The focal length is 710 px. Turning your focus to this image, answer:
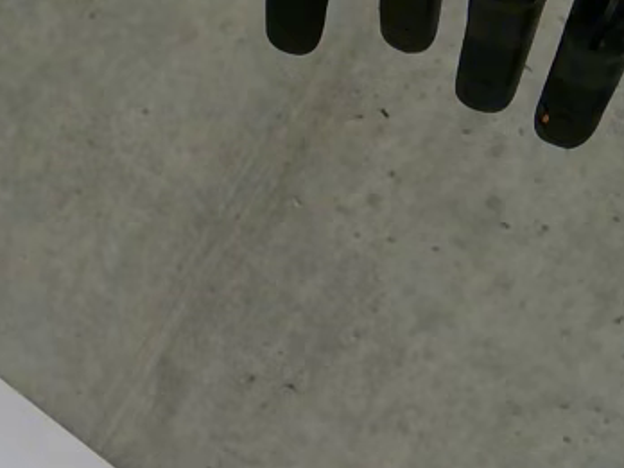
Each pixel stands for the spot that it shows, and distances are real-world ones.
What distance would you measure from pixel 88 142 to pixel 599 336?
0.52 meters

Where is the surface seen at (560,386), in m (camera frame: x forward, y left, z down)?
(0.594, -0.208, 0.128)

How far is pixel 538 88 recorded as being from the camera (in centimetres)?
62.9

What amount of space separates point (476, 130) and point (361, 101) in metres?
0.11

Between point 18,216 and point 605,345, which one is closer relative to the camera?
point 605,345

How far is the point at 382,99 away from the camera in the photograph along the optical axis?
66.2 centimetres

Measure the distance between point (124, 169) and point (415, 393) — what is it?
360 millimetres

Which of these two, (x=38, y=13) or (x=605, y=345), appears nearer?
(x=605, y=345)

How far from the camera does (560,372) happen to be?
0.60 metres

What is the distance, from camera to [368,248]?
647 mm

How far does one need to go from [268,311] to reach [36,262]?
0.848 feet

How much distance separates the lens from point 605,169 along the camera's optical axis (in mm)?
610

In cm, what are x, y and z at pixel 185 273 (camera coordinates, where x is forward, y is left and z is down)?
(68.5, 12.4, 3.9)

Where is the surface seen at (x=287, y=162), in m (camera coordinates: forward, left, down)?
(0.675, 0.024, -0.066)

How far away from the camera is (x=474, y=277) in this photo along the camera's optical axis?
2.043 feet

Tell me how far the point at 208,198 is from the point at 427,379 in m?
0.27

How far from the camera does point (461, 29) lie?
2.142 ft

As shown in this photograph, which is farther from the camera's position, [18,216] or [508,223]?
[18,216]

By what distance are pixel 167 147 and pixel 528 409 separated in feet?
1.36

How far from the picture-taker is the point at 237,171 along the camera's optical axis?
0.69 metres

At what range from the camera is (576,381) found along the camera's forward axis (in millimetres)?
592
